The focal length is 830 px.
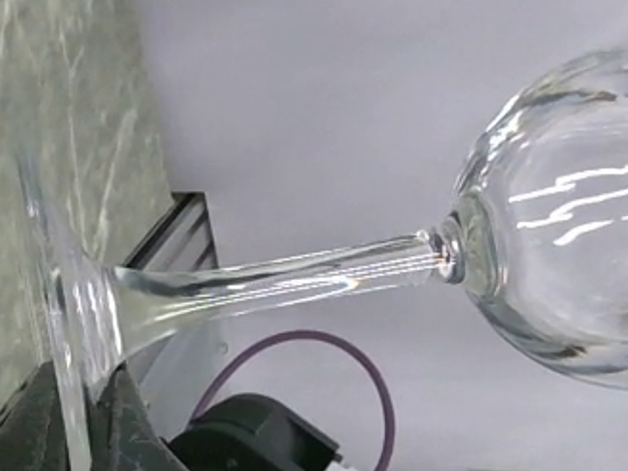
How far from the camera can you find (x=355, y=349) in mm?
712

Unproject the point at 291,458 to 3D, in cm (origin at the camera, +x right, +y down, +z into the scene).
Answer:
(-1.1, 10.6, 39.6)

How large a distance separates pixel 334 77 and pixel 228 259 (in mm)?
180

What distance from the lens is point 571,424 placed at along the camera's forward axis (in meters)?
0.702

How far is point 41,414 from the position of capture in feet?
0.360

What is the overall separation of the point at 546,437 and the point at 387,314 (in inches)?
6.36

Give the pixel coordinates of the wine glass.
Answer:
[504,236]

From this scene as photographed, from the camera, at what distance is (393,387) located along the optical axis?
0.721 meters

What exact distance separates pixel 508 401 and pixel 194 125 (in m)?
0.334

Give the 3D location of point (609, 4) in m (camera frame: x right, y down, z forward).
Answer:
(0.173, -0.139, 0.561)

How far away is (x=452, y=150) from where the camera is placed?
622mm

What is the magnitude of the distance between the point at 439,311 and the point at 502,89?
180 millimetres

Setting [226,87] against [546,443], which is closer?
[226,87]

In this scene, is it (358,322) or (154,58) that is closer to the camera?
(154,58)

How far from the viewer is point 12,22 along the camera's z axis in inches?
16.49

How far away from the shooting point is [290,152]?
64.5 centimetres

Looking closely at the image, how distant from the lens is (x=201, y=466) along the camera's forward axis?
38.1 centimetres
